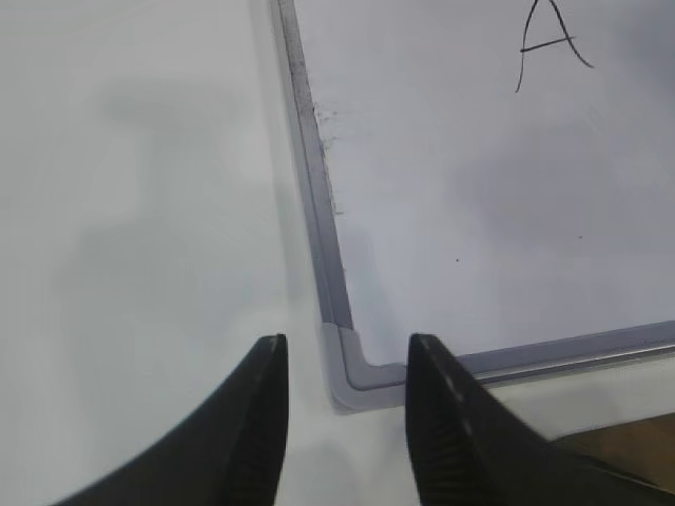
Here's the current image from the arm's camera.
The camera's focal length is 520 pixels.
> How far away does the point at (166, 202) sit from the point where this was shot?
1. 47cm
2. 32cm
2.
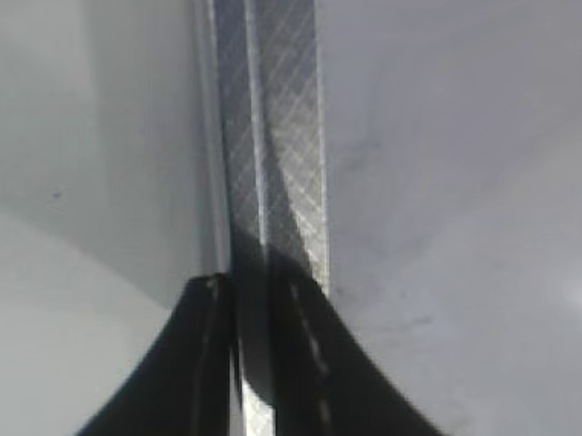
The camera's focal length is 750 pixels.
> How far away does the point at (26, 303) sit from the point where this was shot?
1. 12cm
2. 7cm
1.
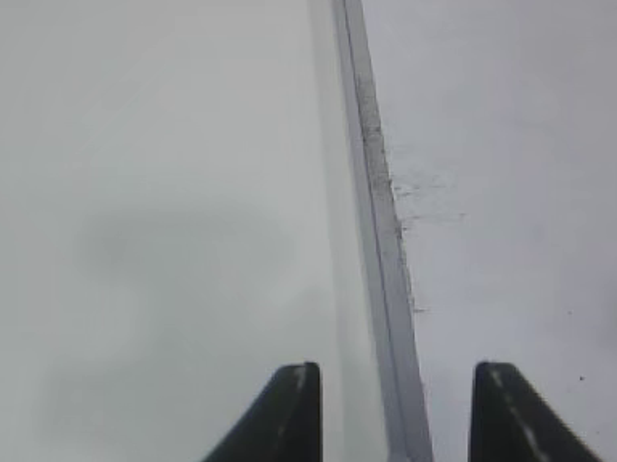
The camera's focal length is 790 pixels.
> How far away does the point at (510, 20) sit from the point where this was shot?
1. 85cm
2. 47cm
3. 26cm
4. 152cm
2.
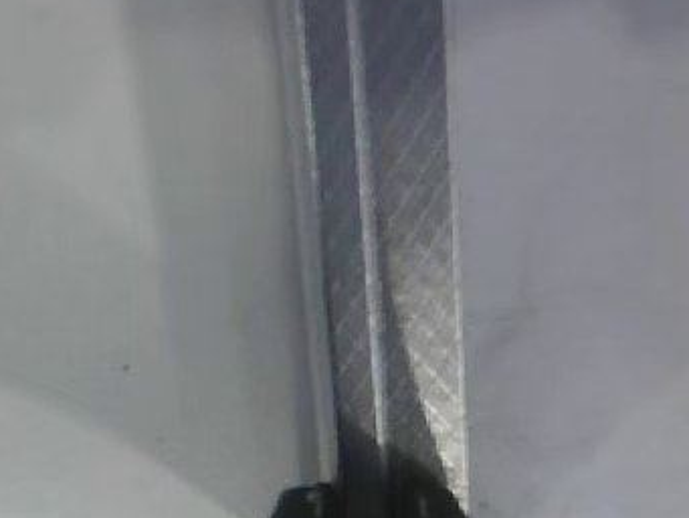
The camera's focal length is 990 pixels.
> How far away does the point at (186, 201) sit from the point where this was shot?
1. 6cm
2. 11cm
3. 19cm
2.
